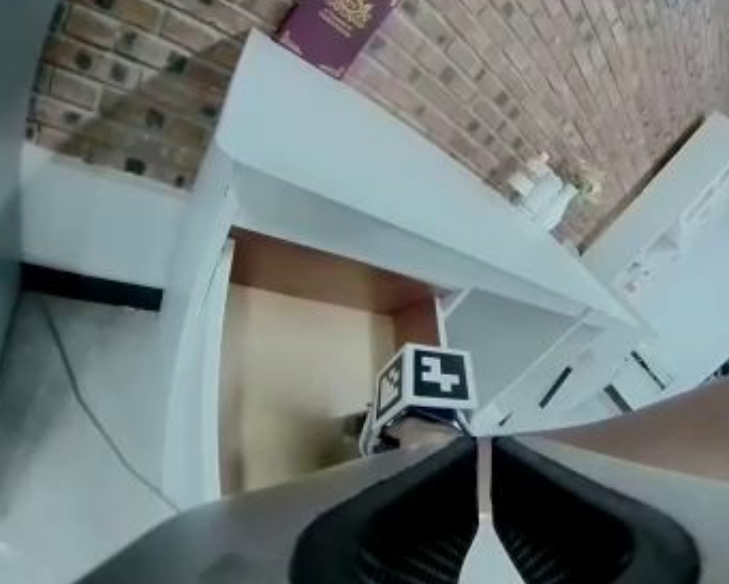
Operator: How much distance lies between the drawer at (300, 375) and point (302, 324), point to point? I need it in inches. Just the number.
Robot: 2.6
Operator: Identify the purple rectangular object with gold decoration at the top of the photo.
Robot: It looks like a book or a decorative box with gold markings.
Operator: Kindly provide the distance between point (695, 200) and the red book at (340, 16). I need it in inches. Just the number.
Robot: 67.4
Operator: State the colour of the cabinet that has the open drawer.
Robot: White
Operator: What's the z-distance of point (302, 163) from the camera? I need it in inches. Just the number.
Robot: 8.4
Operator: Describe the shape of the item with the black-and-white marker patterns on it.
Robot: It is a cube-like block with flat, squarish faces.
